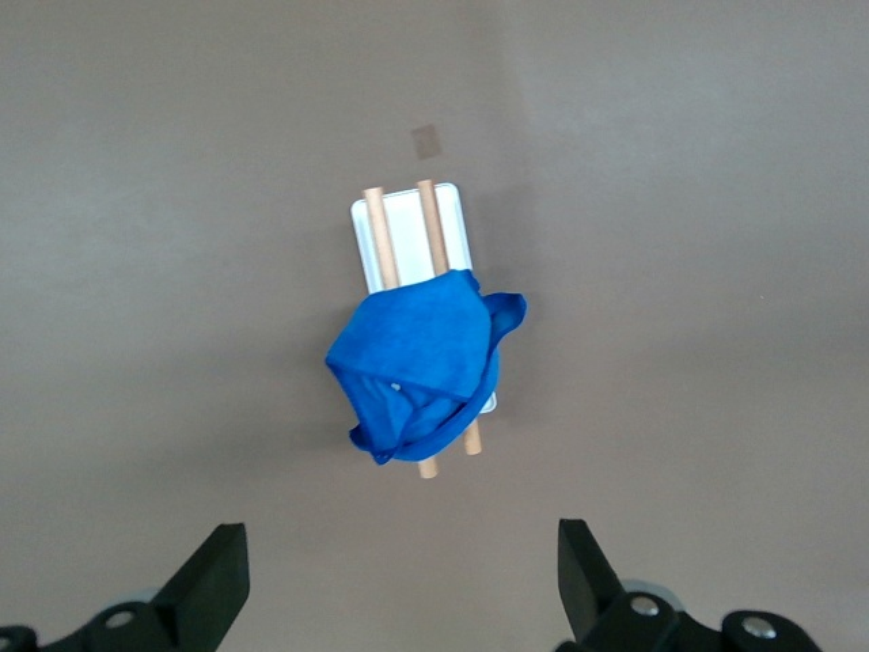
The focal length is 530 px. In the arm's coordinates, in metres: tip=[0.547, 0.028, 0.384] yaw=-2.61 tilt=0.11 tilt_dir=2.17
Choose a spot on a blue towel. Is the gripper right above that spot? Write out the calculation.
Blue towel: pixel (412, 360)
Where the gripper would land: (422, 347)
Gap right in the image ~ -0.009 m
Gap up in the image ~ -0.009 m
Image right, in the arm's axes = (cos(yaw), sin(yaw)) = (cos(-2.61), sin(-2.61)) = (-0.862, -0.507)
Image up, in the arm's axes = (-sin(yaw), cos(yaw)) = (0.507, -0.862)
Move = gap right * image right + gap up * image up = -0.009 * (-0.862, -0.507) + (-0.009) * (0.507, -0.862) = (0.003, 0.012) m
Target = tip + move = (0.547, 0.028) + (0.003, 0.012) = (0.550, 0.040) m
Length of the move = sqrt(0.003**2 + 0.012**2) = 0.012 m
Lined up (within 0.02 m)? 0.012 < 0.02, so yes
